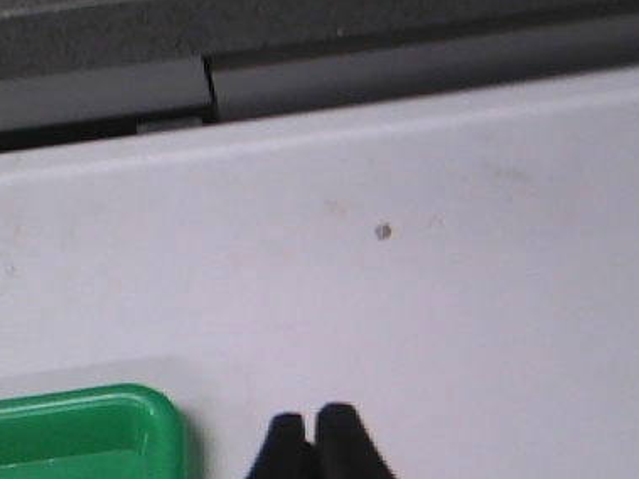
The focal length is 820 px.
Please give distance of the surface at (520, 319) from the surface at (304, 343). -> 10.6 centimetres.
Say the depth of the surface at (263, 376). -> 39.3 centimetres.
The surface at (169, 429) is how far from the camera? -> 35.6 centimetres.
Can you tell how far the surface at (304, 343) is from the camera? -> 40.3 centimetres.
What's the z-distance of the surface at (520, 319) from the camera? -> 40.2 centimetres.
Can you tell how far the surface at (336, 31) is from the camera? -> 44.4 centimetres.
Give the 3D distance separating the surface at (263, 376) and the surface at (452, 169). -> 16.2 centimetres.
